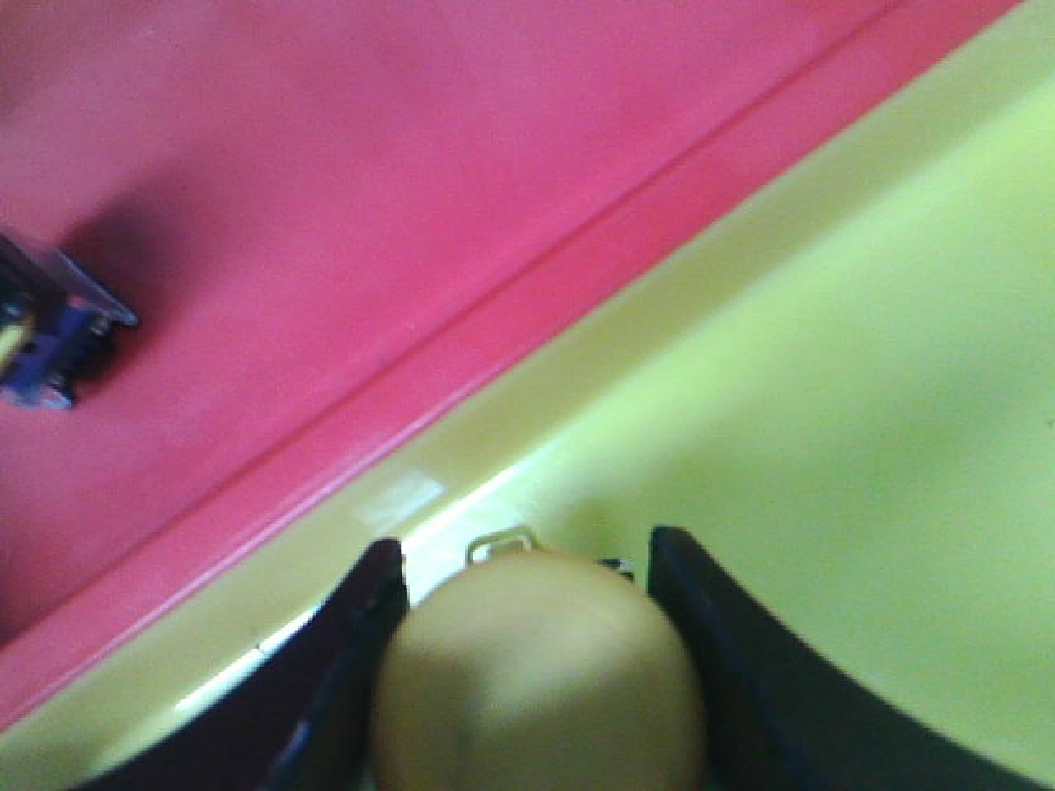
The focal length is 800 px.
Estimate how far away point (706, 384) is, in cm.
17.8
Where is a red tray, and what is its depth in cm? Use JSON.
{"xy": [328, 213], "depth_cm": 20.1}
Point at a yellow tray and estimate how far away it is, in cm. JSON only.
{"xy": [858, 412], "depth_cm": 17.2}
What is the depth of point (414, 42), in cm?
20.6
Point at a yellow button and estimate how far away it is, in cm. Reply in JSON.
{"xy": [538, 666], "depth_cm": 9.1}
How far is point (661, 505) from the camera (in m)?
0.175
